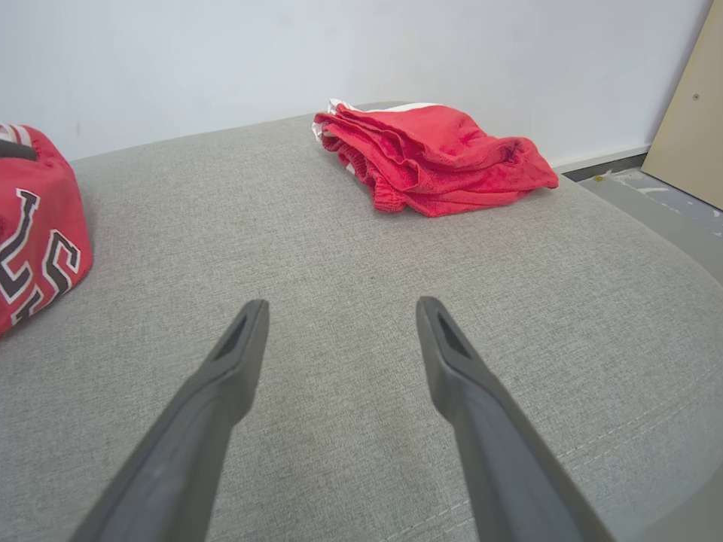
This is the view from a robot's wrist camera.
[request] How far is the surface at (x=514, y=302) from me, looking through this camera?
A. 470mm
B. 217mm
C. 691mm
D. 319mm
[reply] B
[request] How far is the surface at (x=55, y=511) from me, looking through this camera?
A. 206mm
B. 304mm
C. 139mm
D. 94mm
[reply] C
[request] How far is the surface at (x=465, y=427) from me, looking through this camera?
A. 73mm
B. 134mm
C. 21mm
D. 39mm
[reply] A
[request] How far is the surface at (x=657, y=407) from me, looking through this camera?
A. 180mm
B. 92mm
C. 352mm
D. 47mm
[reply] A
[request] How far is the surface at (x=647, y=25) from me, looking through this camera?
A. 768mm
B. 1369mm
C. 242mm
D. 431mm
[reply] A
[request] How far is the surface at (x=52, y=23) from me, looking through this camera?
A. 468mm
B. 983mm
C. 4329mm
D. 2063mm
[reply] A
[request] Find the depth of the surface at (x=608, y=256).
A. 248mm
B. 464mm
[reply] A
